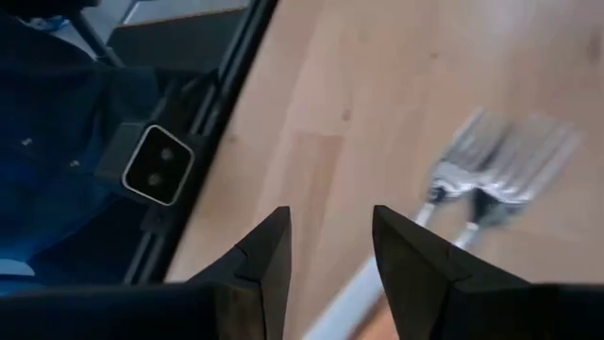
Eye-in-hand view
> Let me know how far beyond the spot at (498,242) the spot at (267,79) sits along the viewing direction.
The spot at (267,79) is 9.2 cm farther back.
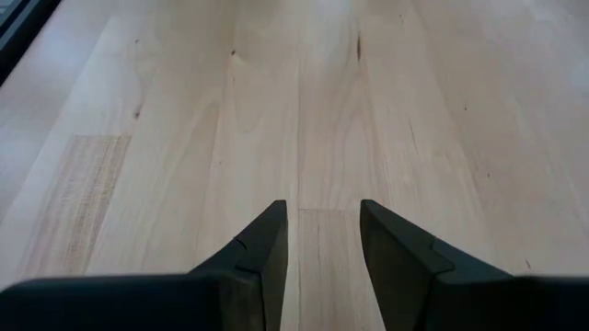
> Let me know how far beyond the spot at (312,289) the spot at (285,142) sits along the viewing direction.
The spot at (285,142) is 3.9 cm farther back.
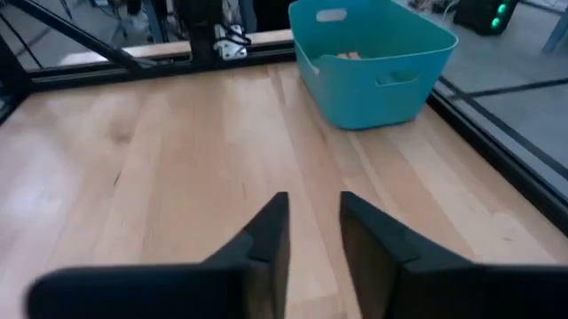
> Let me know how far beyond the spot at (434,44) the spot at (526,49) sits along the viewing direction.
The spot at (526,49) is 213.9 cm farther back.
